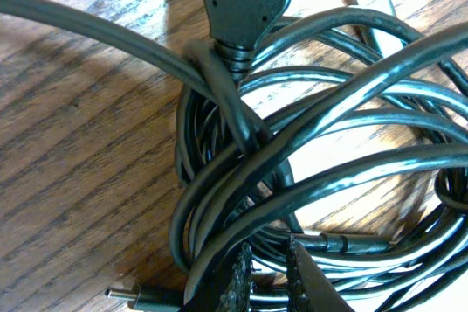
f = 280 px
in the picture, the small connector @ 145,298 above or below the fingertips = below
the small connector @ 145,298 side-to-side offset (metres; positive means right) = -0.038
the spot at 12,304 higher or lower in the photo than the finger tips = lower
